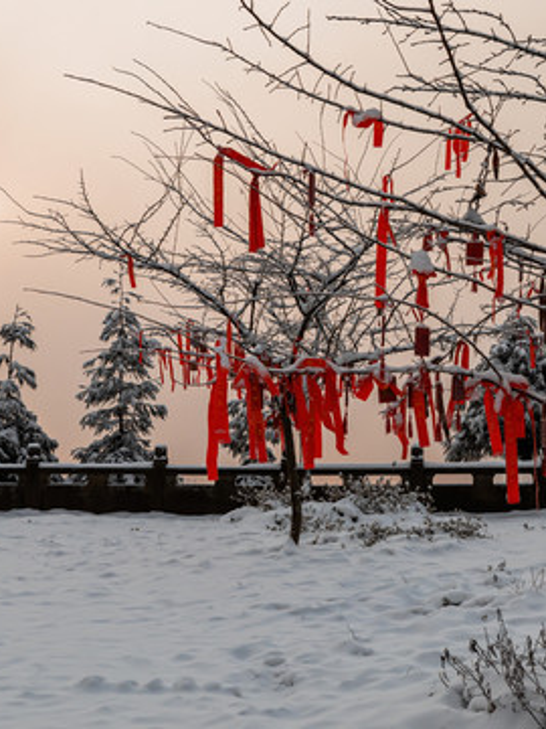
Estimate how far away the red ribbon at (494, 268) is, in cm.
447.3
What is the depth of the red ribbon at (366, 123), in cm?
490.2
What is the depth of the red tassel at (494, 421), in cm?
463.7
